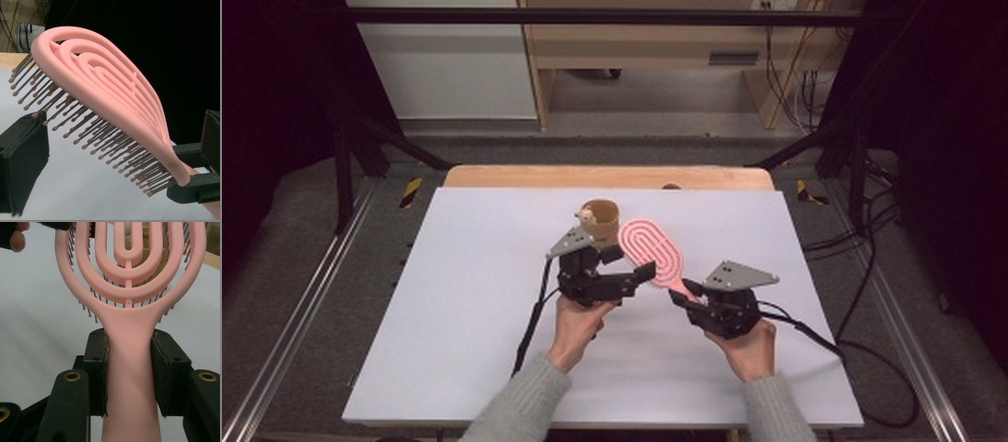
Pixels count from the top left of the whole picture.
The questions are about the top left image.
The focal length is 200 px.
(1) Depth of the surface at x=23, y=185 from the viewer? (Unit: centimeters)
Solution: 7.1 centimeters
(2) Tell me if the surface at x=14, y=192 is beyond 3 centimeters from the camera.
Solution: yes
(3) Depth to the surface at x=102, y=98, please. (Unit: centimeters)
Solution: 6.9 centimeters
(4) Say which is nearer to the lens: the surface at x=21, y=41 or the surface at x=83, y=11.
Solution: the surface at x=83, y=11
